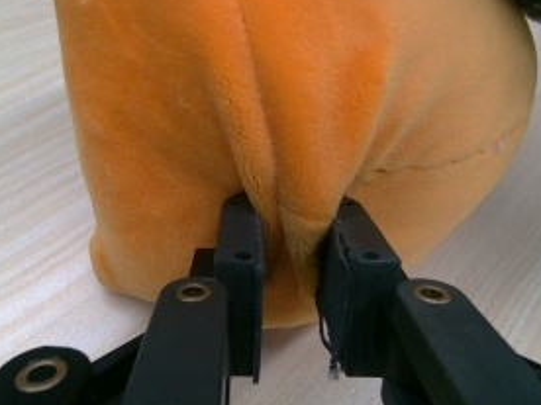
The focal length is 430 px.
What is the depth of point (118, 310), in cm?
14.4
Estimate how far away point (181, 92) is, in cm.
8.2
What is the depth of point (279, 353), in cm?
14.1
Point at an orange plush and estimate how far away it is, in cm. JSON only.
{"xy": [302, 89], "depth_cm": 7.6}
